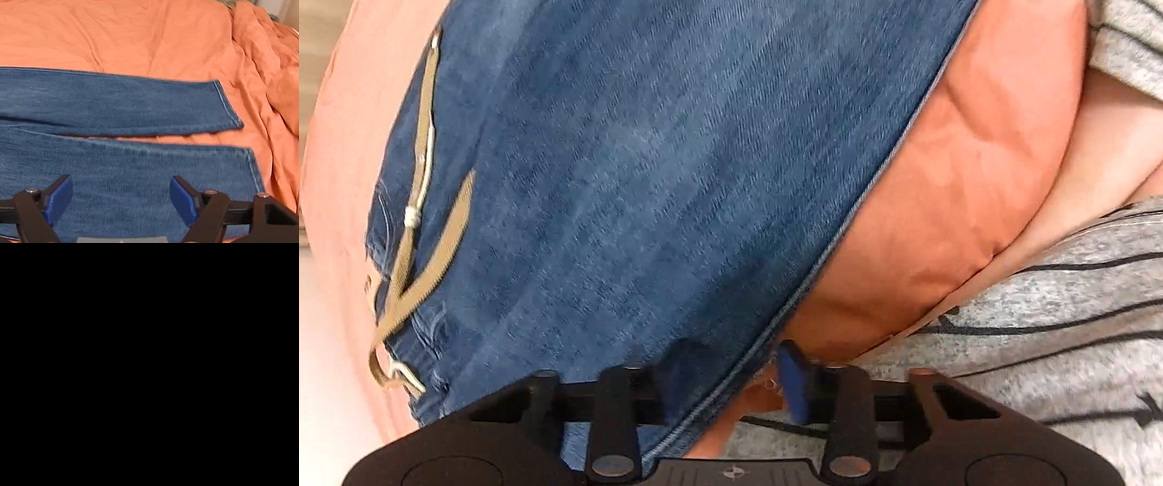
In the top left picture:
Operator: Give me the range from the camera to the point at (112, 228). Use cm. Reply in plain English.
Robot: The distance from the camera to the point at (112, 228) is 28.5 centimeters.
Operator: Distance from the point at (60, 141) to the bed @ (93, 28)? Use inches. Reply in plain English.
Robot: From the bed @ (93, 28) to the point at (60, 141) it is 20.3 inches.
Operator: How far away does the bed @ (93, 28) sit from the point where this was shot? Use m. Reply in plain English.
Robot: In camera coordinates, the bed @ (93, 28) has a depth of 0.744 meters.
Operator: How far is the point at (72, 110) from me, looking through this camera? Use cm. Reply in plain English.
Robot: The point at (72, 110) appears at a camera distance of 45.5 centimeters.
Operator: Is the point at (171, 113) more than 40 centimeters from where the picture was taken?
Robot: Yep.
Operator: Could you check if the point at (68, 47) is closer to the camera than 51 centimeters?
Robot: Nope.
